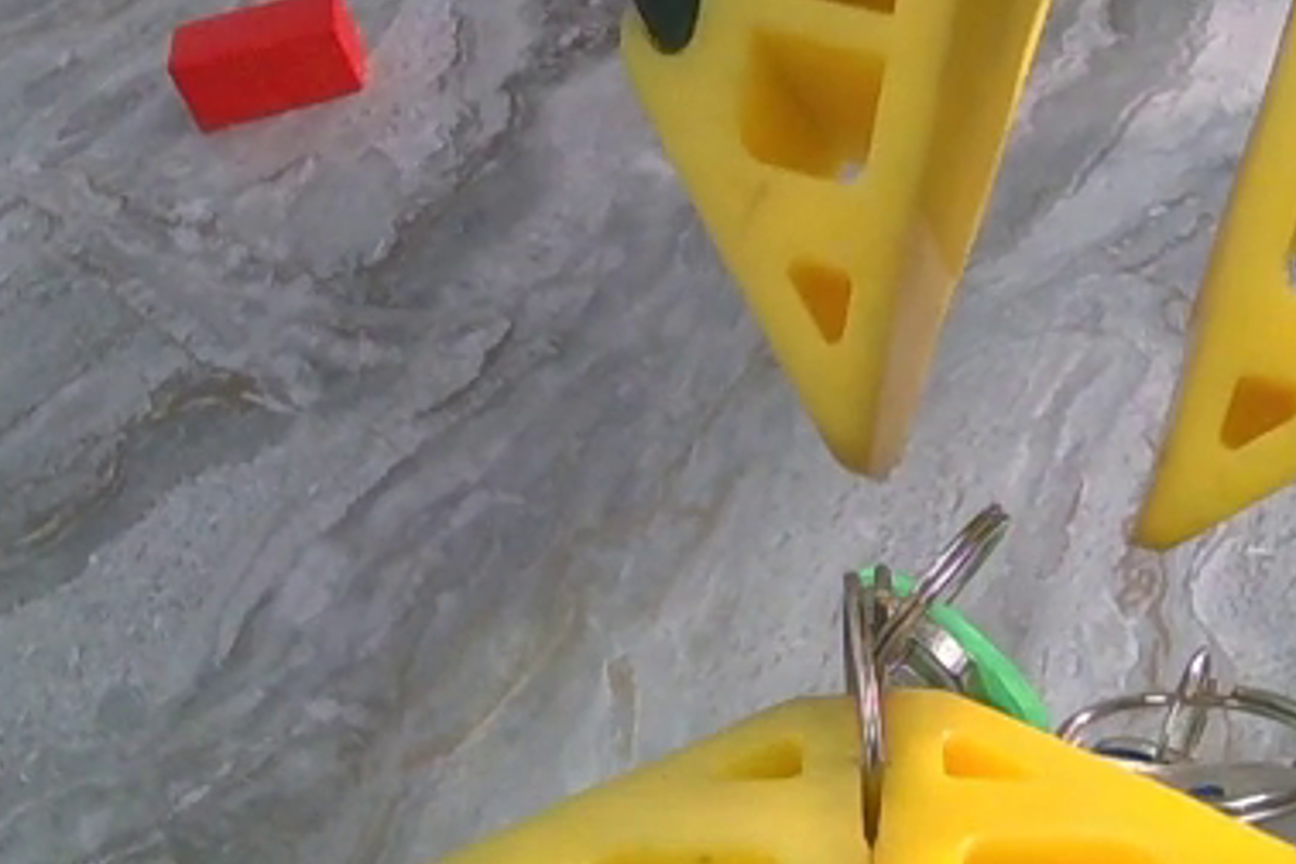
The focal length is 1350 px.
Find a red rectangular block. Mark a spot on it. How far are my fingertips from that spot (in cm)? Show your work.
Where the fingertips would meet: at (861, 775), depth ≈ 9.3 cm
Red rectangular block: at (289, 53), depth ≈ 47.6 cm
Forward = object depth − fingertip depth = 47.6 − 9.3 = 38.3 cm
Right of the fingertips ≈ -19.8 cm
Down from the fingertips ≈ -11.2 cm
Distance = √(forward² + right² + down²) = √(38.3² + (-19.8)² + (-11.2)²) = 44.5 cm
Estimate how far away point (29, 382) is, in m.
0.401
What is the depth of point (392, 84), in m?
0.493
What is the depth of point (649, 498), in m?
0.342
